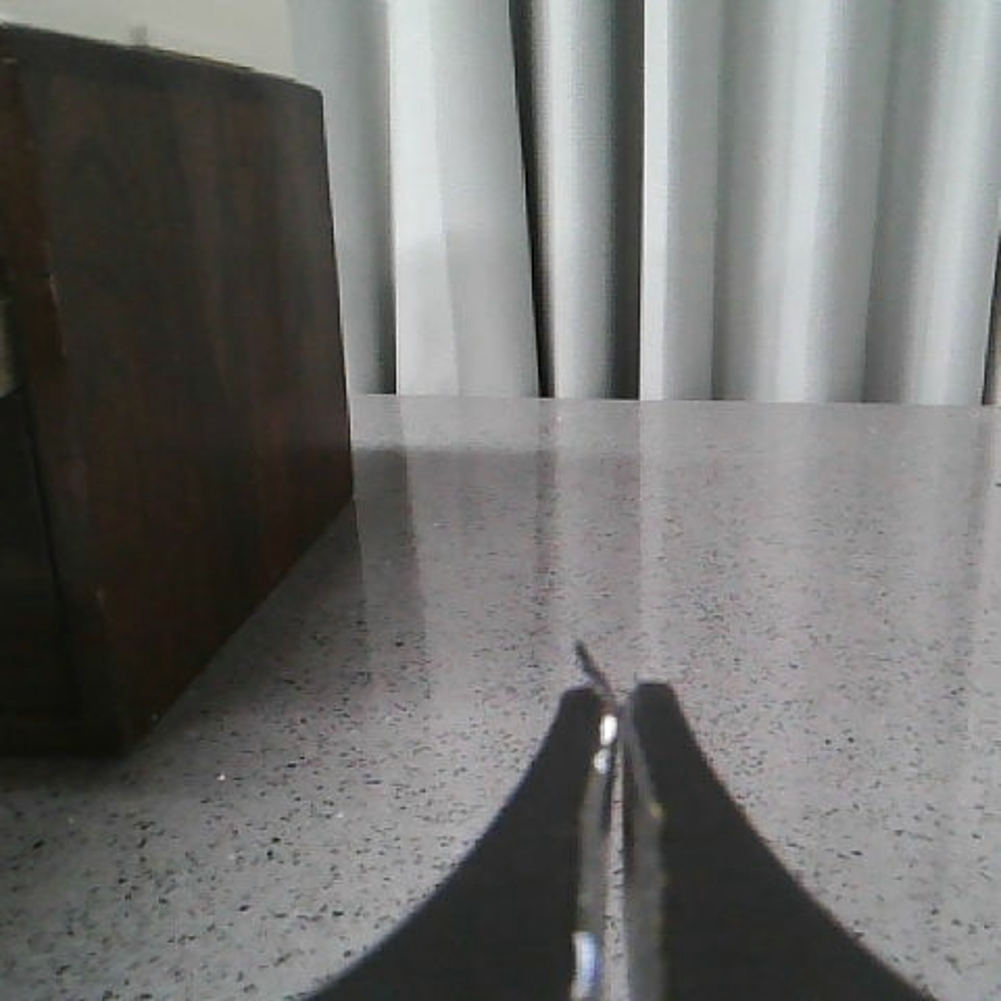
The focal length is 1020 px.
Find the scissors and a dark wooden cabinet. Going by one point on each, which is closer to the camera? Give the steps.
Scissors: at (593, 664), depth: about 37.5 cm
Dark wooden cabinet: at (159, 376), depth: about 32.8 cm
Depths: 32.8 < 37.5
Closer: dark wooden cabinet
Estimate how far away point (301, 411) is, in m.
0.461
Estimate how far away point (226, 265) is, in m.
0.374
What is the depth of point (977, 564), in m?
0.465
